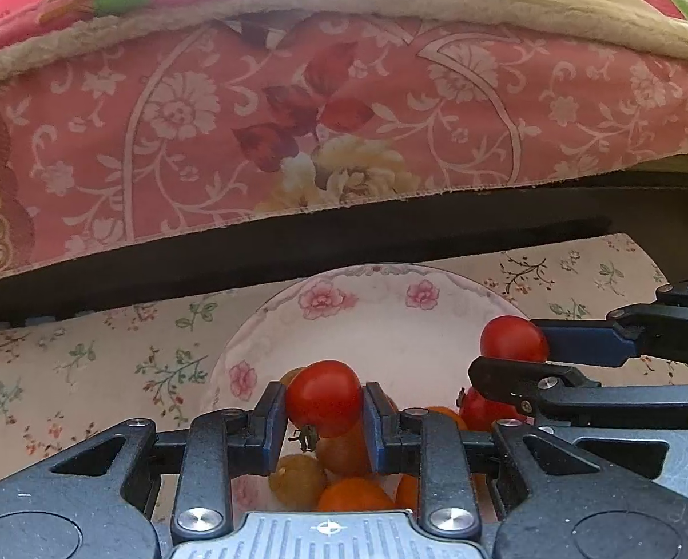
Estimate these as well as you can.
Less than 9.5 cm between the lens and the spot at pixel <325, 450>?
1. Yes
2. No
2.
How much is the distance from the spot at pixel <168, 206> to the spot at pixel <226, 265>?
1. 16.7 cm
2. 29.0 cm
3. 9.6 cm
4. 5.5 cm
4.
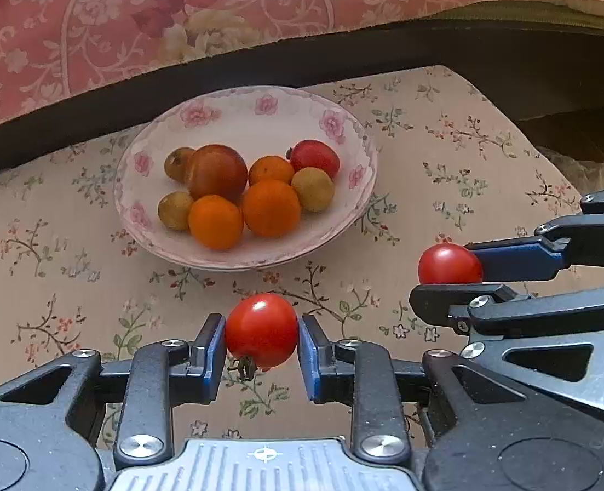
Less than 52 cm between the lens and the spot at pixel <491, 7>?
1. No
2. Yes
2.
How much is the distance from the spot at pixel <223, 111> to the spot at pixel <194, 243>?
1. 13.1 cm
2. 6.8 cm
1.
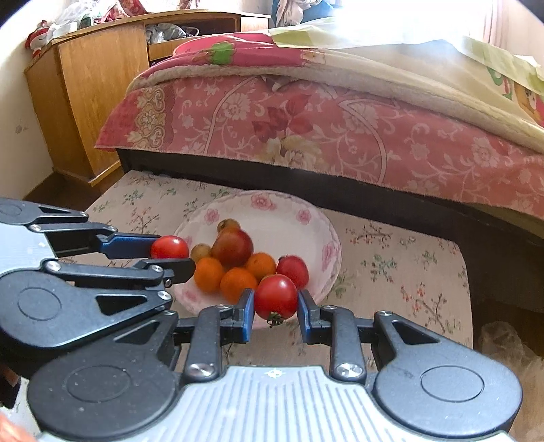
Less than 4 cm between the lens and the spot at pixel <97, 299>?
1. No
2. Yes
1.
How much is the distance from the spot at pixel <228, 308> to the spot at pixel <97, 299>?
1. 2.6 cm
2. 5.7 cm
2.
